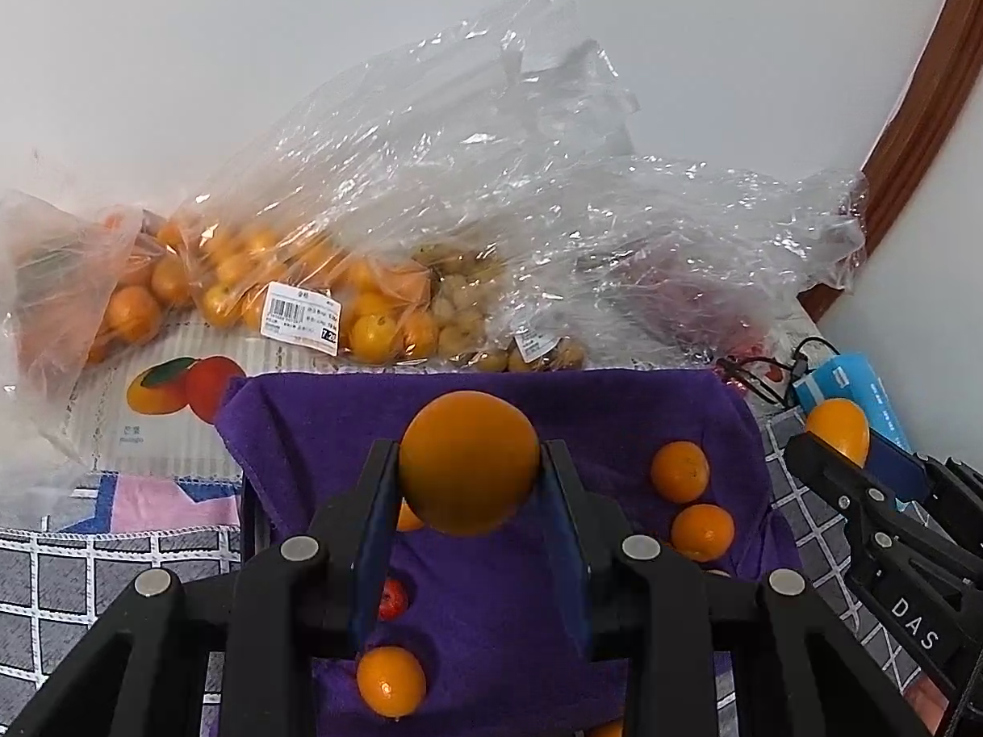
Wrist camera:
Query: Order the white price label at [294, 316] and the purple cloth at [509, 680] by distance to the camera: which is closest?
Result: the purple cloth
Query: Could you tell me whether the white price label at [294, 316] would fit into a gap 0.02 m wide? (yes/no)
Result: no
